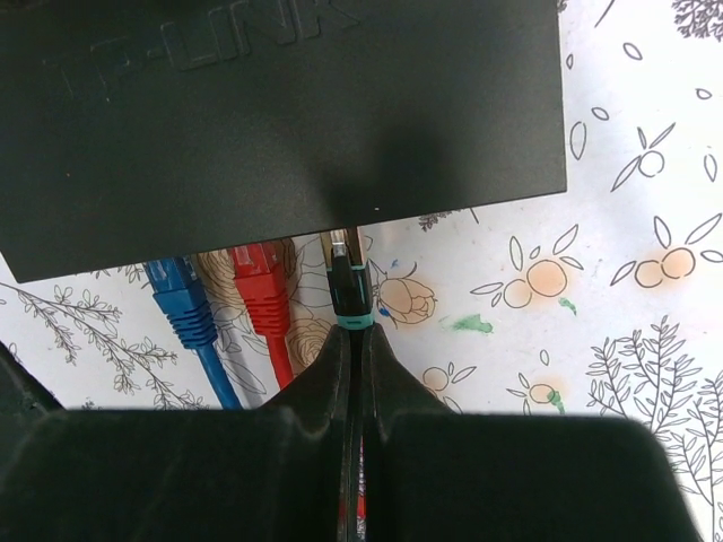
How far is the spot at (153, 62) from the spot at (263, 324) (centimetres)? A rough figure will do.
8 cm
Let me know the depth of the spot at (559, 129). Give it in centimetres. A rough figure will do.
10 cm
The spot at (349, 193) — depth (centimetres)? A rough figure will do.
11 cm
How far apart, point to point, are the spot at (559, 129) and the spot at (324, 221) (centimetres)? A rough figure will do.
6 cm
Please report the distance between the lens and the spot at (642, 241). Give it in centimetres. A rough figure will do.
13 cm
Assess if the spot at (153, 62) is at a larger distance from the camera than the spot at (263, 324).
no
